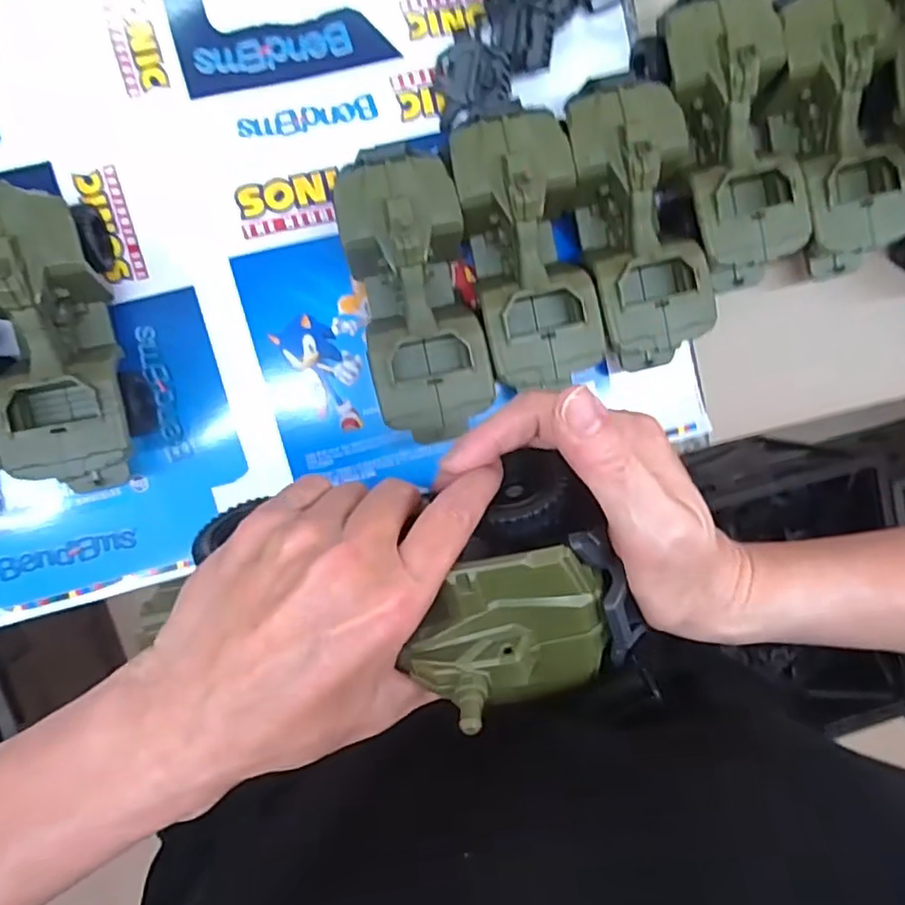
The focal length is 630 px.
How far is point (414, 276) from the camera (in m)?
0.402
